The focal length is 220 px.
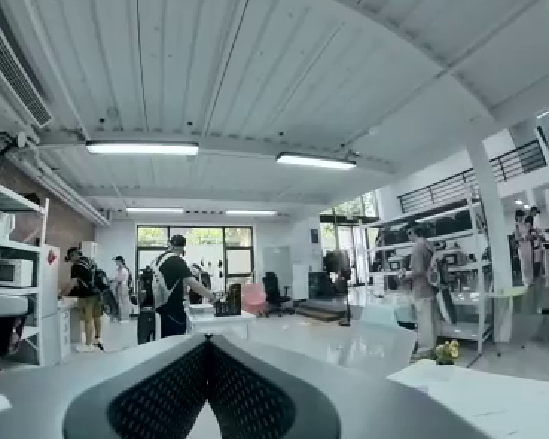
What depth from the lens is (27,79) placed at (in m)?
0.90

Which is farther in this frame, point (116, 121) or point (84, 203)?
point (84, 203)

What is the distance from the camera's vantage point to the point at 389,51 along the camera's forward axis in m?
1.72

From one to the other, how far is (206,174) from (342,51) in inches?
112.10

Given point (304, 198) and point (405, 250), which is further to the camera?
point (304, 198)

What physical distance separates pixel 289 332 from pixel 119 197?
4.24 m

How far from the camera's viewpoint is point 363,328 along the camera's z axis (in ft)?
4.03

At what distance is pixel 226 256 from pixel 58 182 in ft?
12.59

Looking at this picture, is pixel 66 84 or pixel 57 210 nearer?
pixel 66 84

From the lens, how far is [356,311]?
15.091ft

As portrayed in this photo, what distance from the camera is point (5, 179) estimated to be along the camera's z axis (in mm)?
1402

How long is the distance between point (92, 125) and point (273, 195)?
3746 mm

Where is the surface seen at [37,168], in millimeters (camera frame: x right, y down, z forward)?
(-2885, -689, 1775)

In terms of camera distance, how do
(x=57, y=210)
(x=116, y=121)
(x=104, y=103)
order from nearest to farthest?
(x=104, y=103) → (x=116, y=121) → (x=57, y=210)

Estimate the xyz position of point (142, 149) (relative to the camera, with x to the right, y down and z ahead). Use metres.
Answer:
(-1.338, -0.754, 1.998)

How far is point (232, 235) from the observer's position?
17.665 ft

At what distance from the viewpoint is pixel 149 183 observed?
3785 mm

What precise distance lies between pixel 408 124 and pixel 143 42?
3224mm

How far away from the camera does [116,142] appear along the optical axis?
1.82 meters

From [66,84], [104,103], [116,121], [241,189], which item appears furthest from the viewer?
[241,189]

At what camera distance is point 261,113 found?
245.1cm

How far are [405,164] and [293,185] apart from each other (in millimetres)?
2154

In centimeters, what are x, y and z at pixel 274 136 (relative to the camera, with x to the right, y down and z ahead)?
(2.8, -110.0, 292.9)
